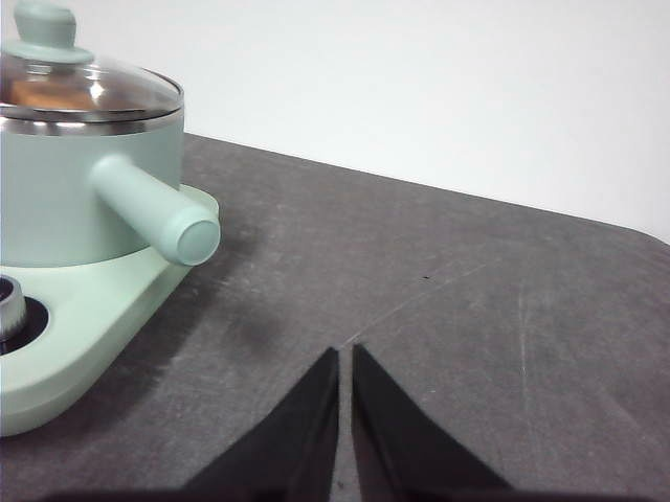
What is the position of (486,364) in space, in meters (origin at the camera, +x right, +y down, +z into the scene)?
(0.110, 0.089, 0.364)

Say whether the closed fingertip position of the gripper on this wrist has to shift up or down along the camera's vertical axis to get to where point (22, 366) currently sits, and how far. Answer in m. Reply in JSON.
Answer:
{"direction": "down", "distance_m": 0.023}

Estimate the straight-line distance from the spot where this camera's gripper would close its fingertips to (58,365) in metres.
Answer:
0.162

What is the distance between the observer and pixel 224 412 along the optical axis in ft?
0.910

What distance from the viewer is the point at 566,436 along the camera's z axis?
1.026 feet

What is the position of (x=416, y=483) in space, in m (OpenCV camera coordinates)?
(0.010, 0.033, 0.067)

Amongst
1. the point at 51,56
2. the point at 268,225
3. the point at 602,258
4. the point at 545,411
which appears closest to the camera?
the point at 51,56

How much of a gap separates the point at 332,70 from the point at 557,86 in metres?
0.311

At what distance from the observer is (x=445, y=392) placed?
0.328 m

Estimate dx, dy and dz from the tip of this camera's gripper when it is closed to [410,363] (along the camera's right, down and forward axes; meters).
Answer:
(0.049, 0.055, 0.225)

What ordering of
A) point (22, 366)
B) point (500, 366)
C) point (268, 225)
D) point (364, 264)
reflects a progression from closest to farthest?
point (22, 366) < point (500, 366) < point (364, 264) < point (268, 225)

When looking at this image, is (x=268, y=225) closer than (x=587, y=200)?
Yes

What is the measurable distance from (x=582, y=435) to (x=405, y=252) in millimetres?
247

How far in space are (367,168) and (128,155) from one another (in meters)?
0.492

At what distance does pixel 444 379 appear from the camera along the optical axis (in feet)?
1.115

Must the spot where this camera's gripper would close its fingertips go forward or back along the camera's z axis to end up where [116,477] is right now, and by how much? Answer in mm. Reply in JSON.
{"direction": "forward", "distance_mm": 107}

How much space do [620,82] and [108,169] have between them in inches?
25.78

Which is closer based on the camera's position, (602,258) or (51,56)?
(51,56)

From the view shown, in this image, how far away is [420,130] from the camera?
69.7 centimetres

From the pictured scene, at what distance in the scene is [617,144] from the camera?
676mm

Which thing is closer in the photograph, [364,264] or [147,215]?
[147,215]

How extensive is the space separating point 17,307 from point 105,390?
0.250 feet

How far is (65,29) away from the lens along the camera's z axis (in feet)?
0.917

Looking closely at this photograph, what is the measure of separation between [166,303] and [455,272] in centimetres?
28.5

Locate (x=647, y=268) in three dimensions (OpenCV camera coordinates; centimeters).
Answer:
(38.5, 2.4, 60.1)

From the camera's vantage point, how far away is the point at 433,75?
0.663 metres

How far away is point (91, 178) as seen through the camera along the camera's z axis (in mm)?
263
